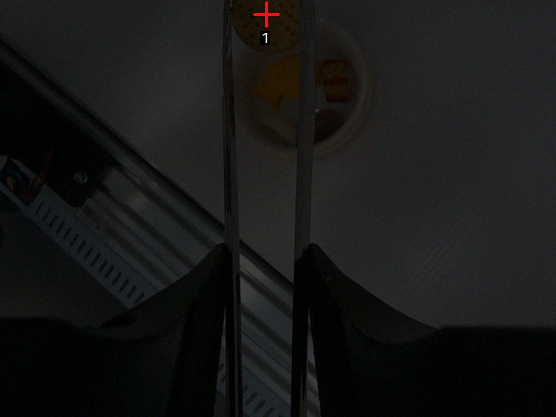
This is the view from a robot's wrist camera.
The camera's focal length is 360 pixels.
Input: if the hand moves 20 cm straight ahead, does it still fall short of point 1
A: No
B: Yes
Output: A
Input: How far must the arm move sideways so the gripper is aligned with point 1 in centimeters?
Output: 0.1 cm left
